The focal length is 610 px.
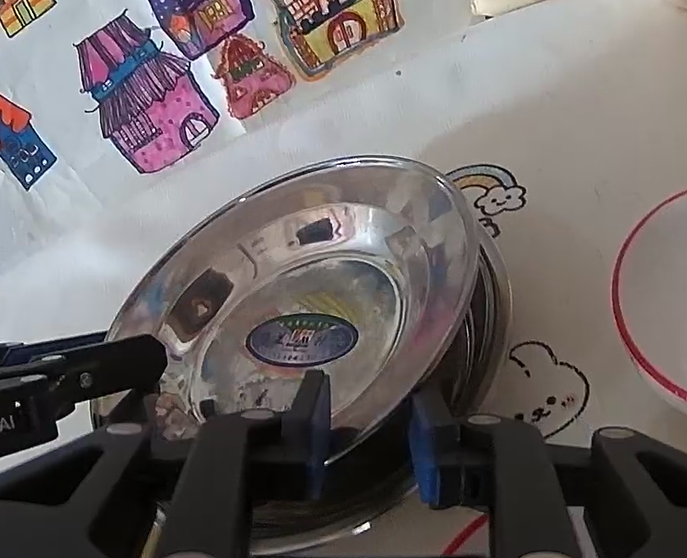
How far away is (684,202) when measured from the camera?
0.588ft

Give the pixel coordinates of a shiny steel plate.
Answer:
(311, 267)

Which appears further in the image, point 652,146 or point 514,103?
point 514,103

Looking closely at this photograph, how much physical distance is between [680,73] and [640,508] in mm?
289

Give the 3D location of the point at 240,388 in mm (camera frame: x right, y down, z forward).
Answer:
(-31, 33, 181)

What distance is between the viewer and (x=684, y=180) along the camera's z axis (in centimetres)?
23.0

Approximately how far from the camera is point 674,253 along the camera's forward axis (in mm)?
180

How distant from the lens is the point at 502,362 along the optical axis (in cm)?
21.5

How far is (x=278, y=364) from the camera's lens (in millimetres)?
181

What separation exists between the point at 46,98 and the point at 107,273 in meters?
0.129

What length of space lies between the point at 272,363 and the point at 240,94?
0.269 meters

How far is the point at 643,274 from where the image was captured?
0.177m

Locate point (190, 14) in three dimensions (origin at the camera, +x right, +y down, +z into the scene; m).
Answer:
(-0.100, -0.168, 0.356)

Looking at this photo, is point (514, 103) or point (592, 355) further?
point (514, 103)

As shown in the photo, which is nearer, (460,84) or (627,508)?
(627,508)

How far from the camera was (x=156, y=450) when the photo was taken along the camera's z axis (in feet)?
0.296

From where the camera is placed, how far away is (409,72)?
14.66 inches

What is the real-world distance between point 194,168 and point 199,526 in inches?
14.29
